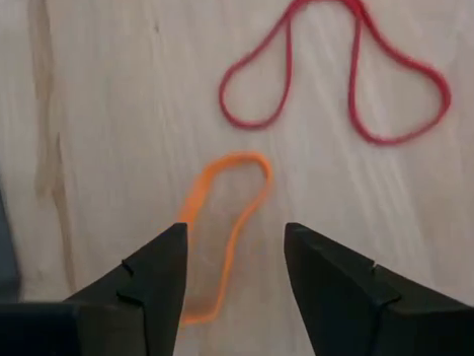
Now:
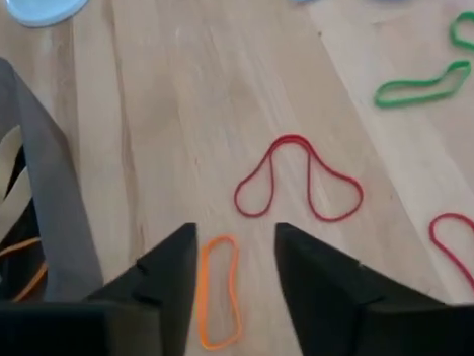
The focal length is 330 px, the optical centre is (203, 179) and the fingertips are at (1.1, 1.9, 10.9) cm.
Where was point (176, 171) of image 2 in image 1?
[122, 43]
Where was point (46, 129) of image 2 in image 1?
out of view
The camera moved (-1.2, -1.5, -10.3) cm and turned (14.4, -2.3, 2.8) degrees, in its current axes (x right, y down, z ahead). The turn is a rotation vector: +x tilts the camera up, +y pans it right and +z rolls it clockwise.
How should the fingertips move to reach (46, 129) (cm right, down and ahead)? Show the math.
Match in image 1: out of view, so can't triangulate
Depth ≈ 25.3 cm
Right of the camera = (x - centre x) × depth / focal length = (46 - 203) × 25.3 / 330 = -12.0 cm
Down from the camera = (y - centre y) × depth / focal length = (129 - 179) × 25.3 / 330 = -3.8 cm
From the fingertips = (right, down, depth) - fingertips = (-12.0, -3.8, 25.3) - (1.1, 1.9, 10.9) = (-13.1, -5.7, 14.4) cm
If I closed now, would that point be between the fingertips? no
